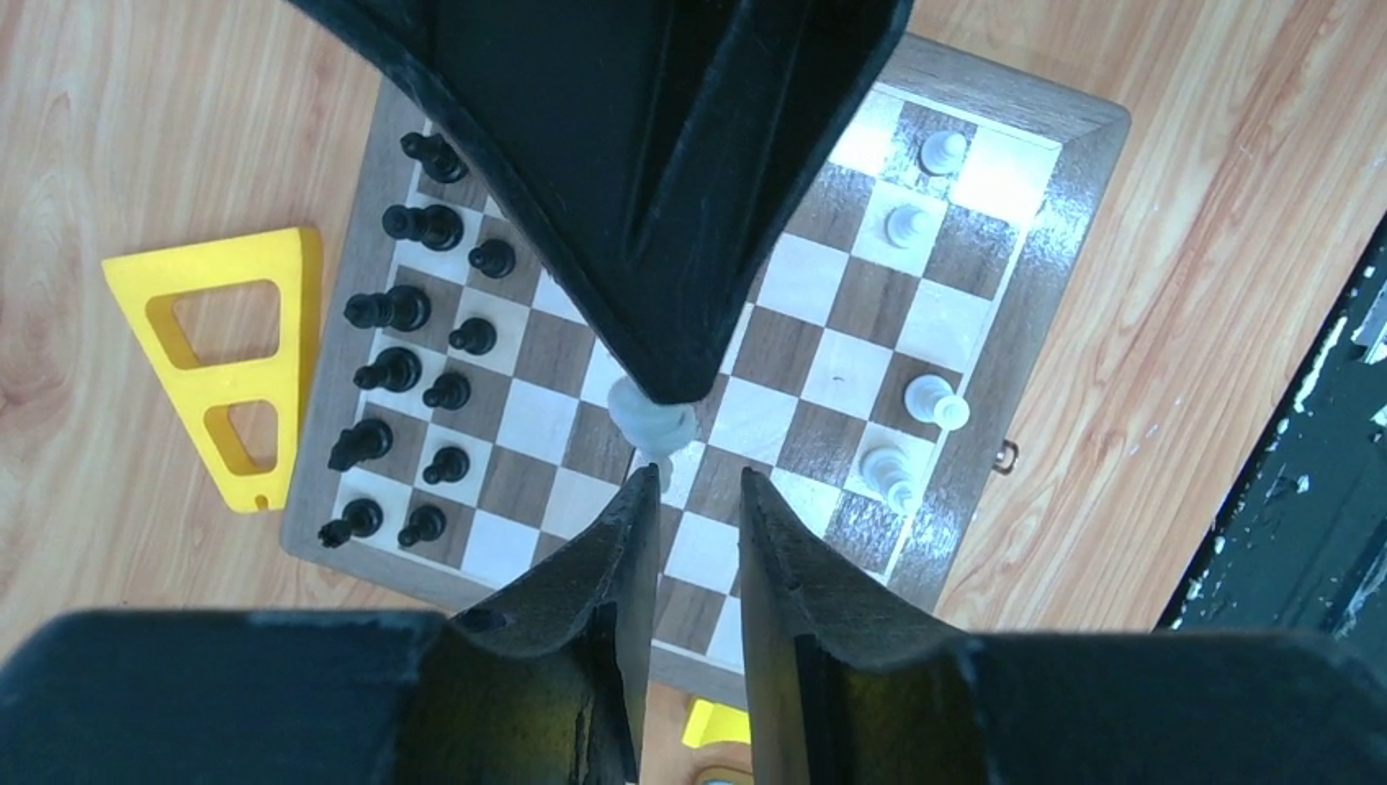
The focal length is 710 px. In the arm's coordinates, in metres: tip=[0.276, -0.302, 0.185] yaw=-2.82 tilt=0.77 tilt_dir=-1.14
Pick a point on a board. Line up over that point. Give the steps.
Board: pixel (869, 311)
Spot straight below the gripper: (742, 391)
Gap right in the image ≈ 0.052 m
Gap up in the image ≈ 0.035 m
Image right, in the arm's axes = (cos(yaw), sin(yaw)) = (cos(-2.82), sin(-2.82)) = (-0.949, -0.316)
Image up, in the arm's axes = (-sin(yaw), cos(yaw)) = (0.316, -0.949)
Move = gap right · image right + gap up · image up = 0.052 · (-0.949, -0.316) + 0.035 · (0.316, -0.949) = (-0.038, -0.050) m
Target = tip + move = (0.276, -0.302) + (-0.038, -0.050) = (0.238, -0.352) m
Distance to move = √((-0.038)² + (-0.050)²) = 0.063 m
Lined up to begin with (within 0.02 m)? 0.063 ≥ 0.02, so no
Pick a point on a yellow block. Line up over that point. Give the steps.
Yellow block: pixel (277, 257)
Spot straight below the gripper: (742, 391)
Gap right in the image ≈ -0.203 m
Gap up in the image ≈ 0.057 m
Image right, in the arm's axes = (cos(yaw), sin(yaw)) = (cos(-2.82), sin(-2.82)) = (-0.949, -0.316)
Image up, in the arm's axes = (-sin(yaw), cos(yaw)) = (0.316, -0.949)
Move = gap right · image right + gap up · image up = -0.203 · (-0.949, -0.316) + 0.057 · (0.316, -0.949) = (0.211, 0.010) m
Target = tip + move = (0.276, -0.302) + (0.211, 0.010) = (0.487, -0.292) m
Distance to move = √(0.211² + 0.010²) = 0.211 m
Lined up to begin with (within 0.02 m)? 0.211 ≥ 0.02, so no
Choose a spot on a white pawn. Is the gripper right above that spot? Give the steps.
White pawn: pixel (936, 408)
Spot straight below the gripper: (742, 391)
Gap right in the image ≈ 0.072 m
Gap up in the image ≈ 0.002 m
Image right, in the arm's axes = (cos(yaw), sin(yaw)) = (cos(-2.82), sin(-2.82)) = (-0.949, -0.316)
Image up, in the arm's axes = (-sin(yaw), cos(yaw)) = (0.316, -0.949)
Move = gap right · image right + gap up · image up = 0.072 · (-0.949, -0.316) + 0.002 · (0.316, -0.949) = (-0.068, -0.025) m
Target = tip + move = (0.276, -0.302) + (-0.068, -0.025) = (0.208, -0.327) m
Distance to move = √((-0.068)² + (-0.025)²) = 0.072 m
Lined up (within 0.02 m)? 0.072 ≥ 0.02, so no
